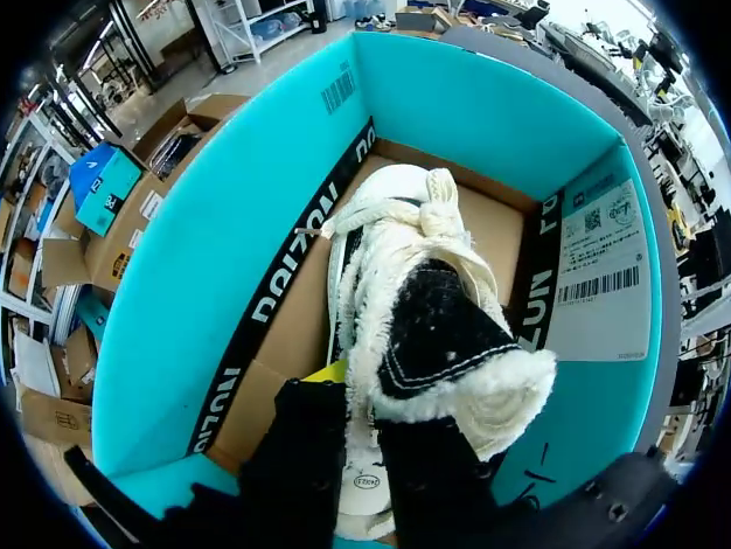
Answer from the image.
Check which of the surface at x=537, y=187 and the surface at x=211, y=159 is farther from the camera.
the surface at x=537, y=187

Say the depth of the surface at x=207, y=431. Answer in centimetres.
13.1 centimetres

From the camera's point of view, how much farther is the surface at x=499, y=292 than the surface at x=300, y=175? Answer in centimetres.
5.8 centimetres

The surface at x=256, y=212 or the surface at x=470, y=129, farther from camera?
the surface at x=470, y=129

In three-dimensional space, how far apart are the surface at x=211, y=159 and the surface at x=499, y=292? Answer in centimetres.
22.9 centimetres

